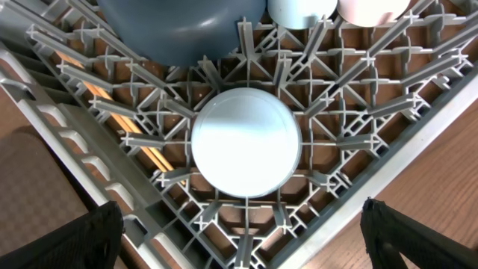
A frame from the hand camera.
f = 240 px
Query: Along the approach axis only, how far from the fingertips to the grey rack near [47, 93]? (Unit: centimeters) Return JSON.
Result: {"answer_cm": 20.8}
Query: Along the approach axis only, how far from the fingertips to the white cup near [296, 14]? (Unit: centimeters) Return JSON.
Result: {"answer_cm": 20.5}
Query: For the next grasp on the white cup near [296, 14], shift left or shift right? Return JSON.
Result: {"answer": "right"}
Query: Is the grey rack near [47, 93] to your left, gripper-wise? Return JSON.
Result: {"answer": true}
